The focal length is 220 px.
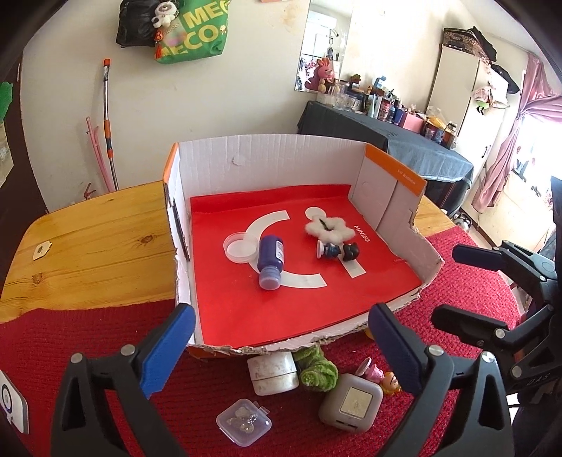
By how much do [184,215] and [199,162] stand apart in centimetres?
6.9

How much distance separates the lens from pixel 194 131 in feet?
3.331

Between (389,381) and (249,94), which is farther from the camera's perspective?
(249,94)

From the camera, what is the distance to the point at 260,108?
1062 millimetres

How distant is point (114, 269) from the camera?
0.690 ft

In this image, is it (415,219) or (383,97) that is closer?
(415,219)

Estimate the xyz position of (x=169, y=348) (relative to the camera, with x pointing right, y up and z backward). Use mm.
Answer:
(-47, -44, -74)

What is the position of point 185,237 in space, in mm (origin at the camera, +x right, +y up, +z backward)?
(-104, 7, -219)

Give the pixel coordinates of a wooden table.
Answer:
(92, 253)

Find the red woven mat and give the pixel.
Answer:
[70, 338]

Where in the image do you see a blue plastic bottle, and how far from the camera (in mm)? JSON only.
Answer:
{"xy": [269, 261], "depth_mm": 211}

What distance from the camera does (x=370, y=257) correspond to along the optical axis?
261mm

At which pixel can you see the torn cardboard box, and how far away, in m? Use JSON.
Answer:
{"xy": [267, 158], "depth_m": 0.272}

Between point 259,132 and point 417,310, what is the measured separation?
1.255 metres

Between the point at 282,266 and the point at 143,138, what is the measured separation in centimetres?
119.1

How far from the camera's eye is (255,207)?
30.7 centimetres

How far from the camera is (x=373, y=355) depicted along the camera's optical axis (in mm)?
176

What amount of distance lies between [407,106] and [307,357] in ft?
6.248

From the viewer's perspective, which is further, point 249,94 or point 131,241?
point 249,94

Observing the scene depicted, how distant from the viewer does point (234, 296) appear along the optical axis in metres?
0.203

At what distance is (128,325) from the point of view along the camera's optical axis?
0.163 metres
